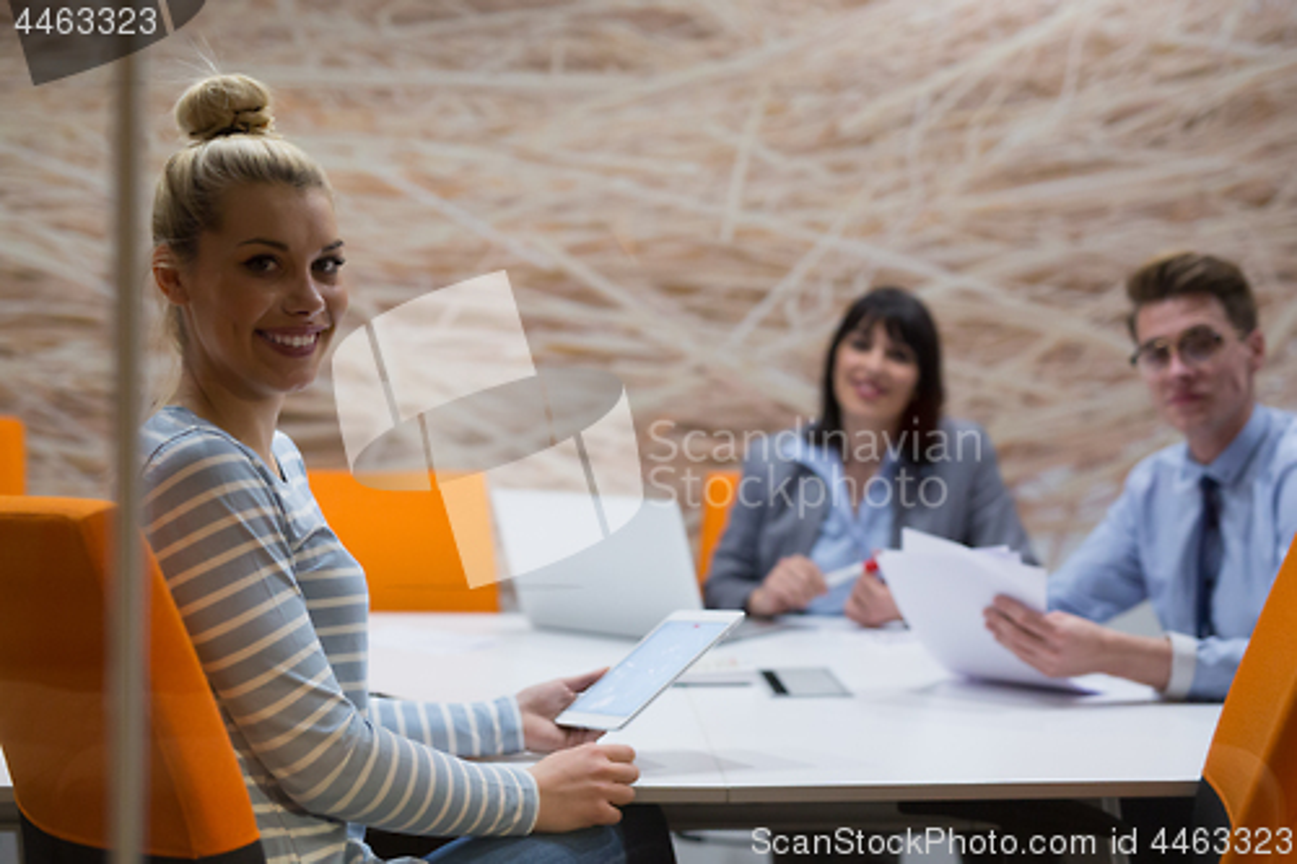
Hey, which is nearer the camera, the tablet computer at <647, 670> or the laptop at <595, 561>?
the tablet computer
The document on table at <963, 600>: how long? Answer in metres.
0.3 metres
